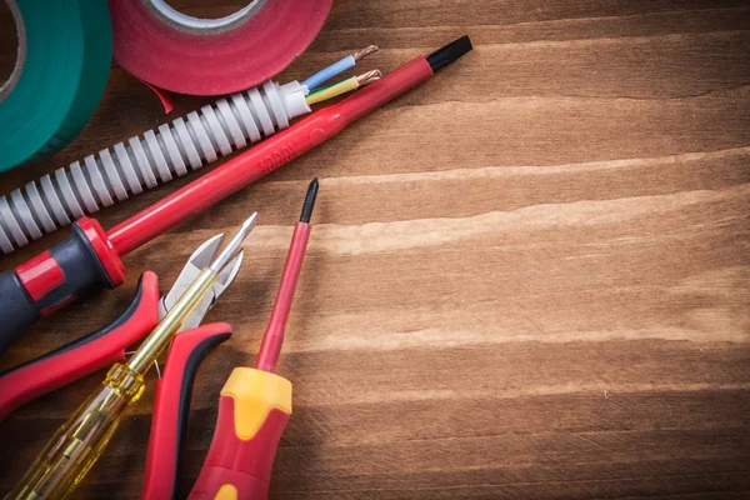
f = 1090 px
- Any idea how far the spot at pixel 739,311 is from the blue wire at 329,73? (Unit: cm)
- about 15.8 cm
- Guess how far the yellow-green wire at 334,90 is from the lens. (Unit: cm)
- about 36.5 cm
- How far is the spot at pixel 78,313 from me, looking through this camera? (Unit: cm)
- about 36.1 cm
